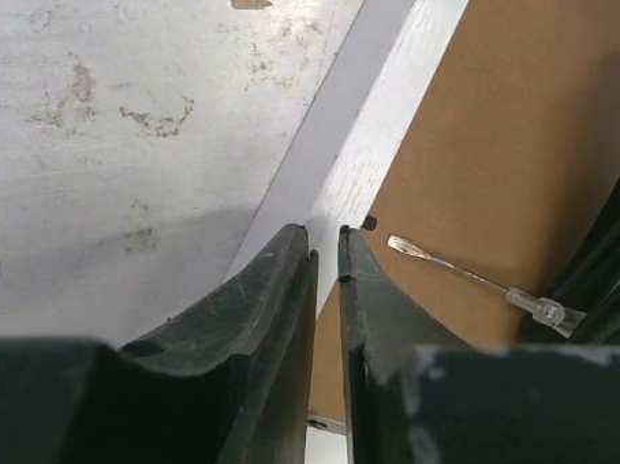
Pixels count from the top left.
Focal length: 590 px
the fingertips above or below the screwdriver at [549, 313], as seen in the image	above
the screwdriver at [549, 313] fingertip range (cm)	11
